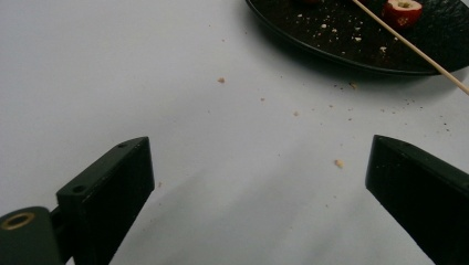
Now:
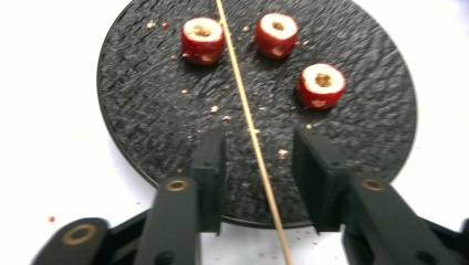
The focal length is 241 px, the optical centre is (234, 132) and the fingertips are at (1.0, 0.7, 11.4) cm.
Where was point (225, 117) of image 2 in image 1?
[333, 30]
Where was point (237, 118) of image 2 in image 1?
[342, 31]
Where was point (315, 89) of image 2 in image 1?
[401, 8]
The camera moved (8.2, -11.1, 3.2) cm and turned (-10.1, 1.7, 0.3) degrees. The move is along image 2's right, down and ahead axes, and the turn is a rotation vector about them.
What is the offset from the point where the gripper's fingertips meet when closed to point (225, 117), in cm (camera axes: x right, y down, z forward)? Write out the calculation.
Match in image 1: (333, 30)
Lens distortion: small
Without the rotation = (333, 30) rotated by (10.1, -1.7, -0.3) degrees = (333, -24)
Disparity in y = -24 - 117 = -141 px
Pixels from centre = -24 - 132 = -156 px
Depth = (focal length · move down - pixels from centre · move ahead) / disparity = (241 · (-11.1) - (-156) · 3.2) / (-141) = (-2675.1 - (-499.2)) / (-141) = -2175.9 / (-141) = 15.4 cm
Right of the camera = (x - centre x) · depth / focal length = (225 - 234) · 15.4 / 241 = -0.6 cm
Down from the camera = (y - centre y) · depth / focal length = (117 - 132) · 15.4 / 241 = -1.0 cm
From the fingertips = (right, down, depth) - fingertips = (-0.6, -1.0, 15.4) - (1.0, 0.7, 11.4) = (-1.6, -1.7, 4.0) cm
Between the fingers? no
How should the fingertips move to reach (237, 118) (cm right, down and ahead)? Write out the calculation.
Match in image 1: (342, 31)
Lens distortion: small
Without the rotation = (342, 31) rotated by (10.1, -1.7, -0.3) degrees = (343, -22)
Disparity in y = -22 - 118 = -140 px
Pixels from centre = -22 - 132 = -154 px
Depth = (focal length · move down - pixels from centre · move ahead) / disparity = (241 · (-11.1) - (-154) · 3.2) / (-140) = (-2675.1 - (-492.8)) / (-140) = -2182.3 / (-140) = 15.6 cm
Right of the camera = (x - centre x) · depth / focal length = (237 - 234) · 15.6 / 241 = 0.2 cm
Down from the camera = (y - centre y) · depth / focal length = (118 - 132) · 15.6 / 241 = -0.9 cm
From the fingertips = (right, down, depth) - fingertips = (0.2, -0.9, 15.6) - (1.0, 0.7, 11.4) = (-0.8, -1.6, 4.2) cm
Between the fingers? no
